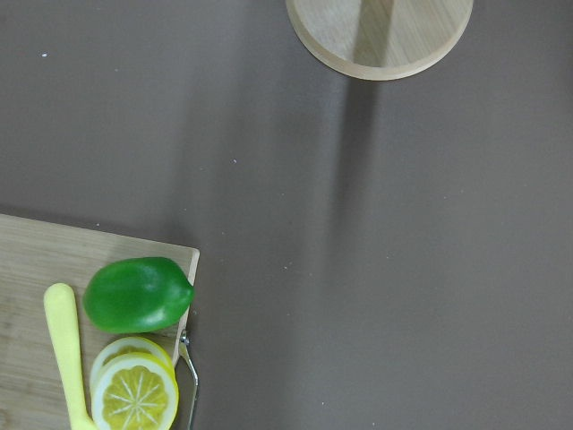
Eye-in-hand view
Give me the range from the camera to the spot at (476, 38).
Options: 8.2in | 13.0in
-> 13.0in
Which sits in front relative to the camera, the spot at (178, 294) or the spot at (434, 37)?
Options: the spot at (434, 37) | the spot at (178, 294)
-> the spot at (178, 294)
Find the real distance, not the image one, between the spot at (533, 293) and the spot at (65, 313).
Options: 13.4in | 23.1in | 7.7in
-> 13.4in
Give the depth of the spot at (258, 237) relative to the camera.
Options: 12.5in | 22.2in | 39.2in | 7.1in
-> 12.5in
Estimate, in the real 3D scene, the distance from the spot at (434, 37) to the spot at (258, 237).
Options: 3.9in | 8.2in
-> 8.2in
